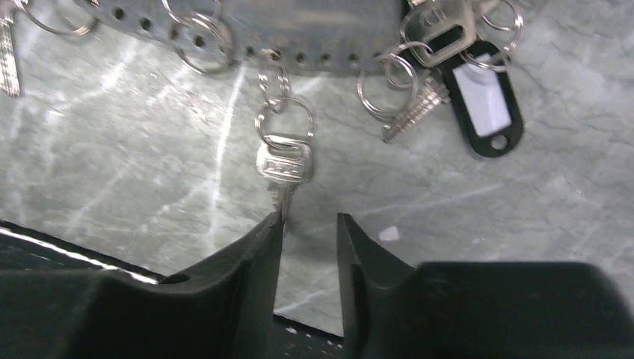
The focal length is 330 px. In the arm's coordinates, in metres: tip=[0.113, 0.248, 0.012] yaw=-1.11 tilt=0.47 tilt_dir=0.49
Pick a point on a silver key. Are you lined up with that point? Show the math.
Silver key: pixel (439, 22)
Spot straight below the gripper: (310, 213)
Gap right in the picture ~ 0.050 m
Gap up in the picture ~ 0.082 m
Picture right, in the arm's axes = (cos(yaw), sin(yaw)) = (cos(-1.11), sin(-1.11)) = (0.445, -0.896)
Picture up, in the arm's axes = (-sin(yaw), cos(yaw)) = (0.896, 0.445)
Move = gap right * picture right + gap up * picture up = 0.050 * (0.445, -0.896) + 0.082 * (0.896, 0.445) = (0.096, -0.008) m
Goal = tip + move = (0.113, 0.248) + (0.096, -0.008) = (0.209, 0.240) m
Distance to move = sqrt(0.096**2 + (-0.008)**2) = 0.096 m
Lined up (within 0.02 m)? 0.096 >= 0.02, so no
